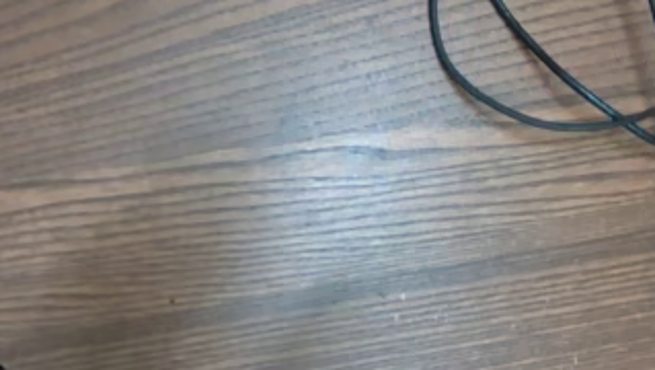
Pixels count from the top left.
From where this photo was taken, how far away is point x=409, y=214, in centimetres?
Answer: 33.8
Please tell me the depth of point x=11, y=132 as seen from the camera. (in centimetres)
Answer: 31.9
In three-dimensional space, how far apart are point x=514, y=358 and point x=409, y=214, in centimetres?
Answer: 9.1
